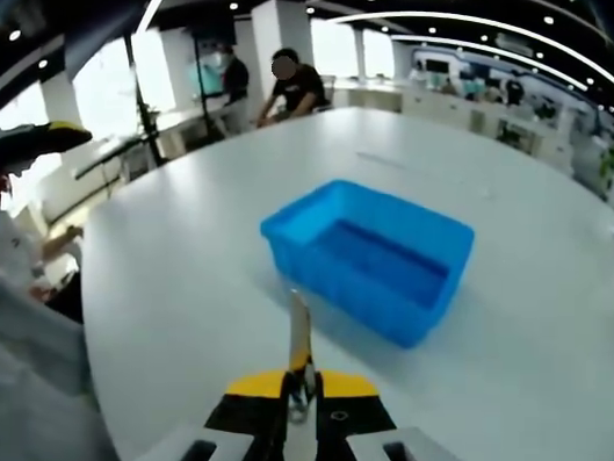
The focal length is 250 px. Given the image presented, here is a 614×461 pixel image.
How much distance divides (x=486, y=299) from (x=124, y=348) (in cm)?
35.9

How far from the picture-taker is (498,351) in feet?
0.467

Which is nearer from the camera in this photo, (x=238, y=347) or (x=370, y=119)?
(x=238, y=347)

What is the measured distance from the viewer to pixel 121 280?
0.249 meters

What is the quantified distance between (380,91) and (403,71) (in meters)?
3.675

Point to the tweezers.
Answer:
(298, 330)

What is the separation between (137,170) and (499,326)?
2379 millimetres

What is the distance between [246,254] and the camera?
0.269 metres

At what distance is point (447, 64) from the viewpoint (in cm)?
324.3

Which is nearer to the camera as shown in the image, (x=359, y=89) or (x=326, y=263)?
(x=326, y=263)

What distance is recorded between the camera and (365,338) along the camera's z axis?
0.580ft

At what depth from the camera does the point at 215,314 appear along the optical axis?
206 millimetres

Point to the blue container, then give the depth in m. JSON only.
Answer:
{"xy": [385, 302], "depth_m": 0.154}

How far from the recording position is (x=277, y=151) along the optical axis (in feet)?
1.851

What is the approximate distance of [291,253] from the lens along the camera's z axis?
21.0cm

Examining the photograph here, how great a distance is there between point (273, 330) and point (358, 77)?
5.793 meters

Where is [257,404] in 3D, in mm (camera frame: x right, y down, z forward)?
(-16, 56, 64)

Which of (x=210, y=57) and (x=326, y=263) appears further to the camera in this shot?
(x=210, y=57)

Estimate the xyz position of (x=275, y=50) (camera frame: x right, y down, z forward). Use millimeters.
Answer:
(-435, -2657, 2889)
